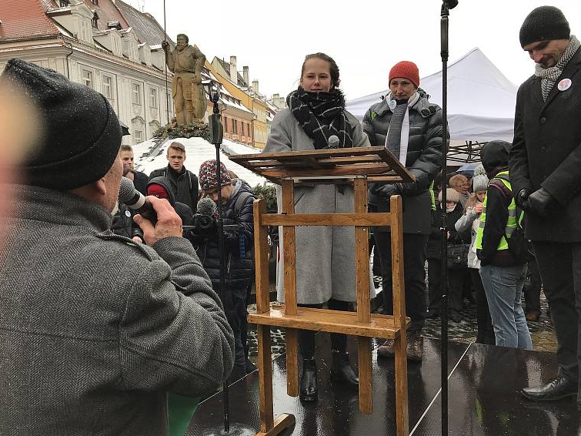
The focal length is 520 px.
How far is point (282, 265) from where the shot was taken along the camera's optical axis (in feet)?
9.52

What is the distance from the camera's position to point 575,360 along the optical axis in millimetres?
2859

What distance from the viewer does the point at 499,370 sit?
3.32 metres

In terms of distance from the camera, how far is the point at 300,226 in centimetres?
295

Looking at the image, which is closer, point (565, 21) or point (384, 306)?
point (565, 21)

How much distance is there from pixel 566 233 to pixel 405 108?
1.33 meters

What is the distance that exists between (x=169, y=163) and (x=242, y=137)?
39055 millimetres

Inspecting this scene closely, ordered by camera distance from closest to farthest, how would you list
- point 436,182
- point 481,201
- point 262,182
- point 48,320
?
point 48,320
point 481,201
point 436,182
point 262,182

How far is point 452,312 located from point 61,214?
19.2ft

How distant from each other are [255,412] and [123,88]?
3041 cm

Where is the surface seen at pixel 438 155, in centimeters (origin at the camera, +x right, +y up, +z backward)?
(99, 42, -347)

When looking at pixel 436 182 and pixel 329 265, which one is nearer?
pixel 329 265

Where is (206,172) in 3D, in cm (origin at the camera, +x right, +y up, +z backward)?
(-69, 38, -430)

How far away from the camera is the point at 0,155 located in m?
1.08

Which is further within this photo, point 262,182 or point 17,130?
point 262,182

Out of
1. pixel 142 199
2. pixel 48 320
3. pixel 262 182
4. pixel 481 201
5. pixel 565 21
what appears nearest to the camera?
pixel 48 320

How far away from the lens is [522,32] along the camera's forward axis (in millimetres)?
2652

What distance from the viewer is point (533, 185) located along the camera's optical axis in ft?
9.20

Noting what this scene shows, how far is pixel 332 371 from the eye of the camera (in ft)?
10.5

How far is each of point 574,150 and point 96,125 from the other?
2.31 m

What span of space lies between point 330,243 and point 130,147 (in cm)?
331

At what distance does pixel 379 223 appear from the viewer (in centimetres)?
231

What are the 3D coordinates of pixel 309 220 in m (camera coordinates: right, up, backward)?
(0.09, -0.01, -2.44)
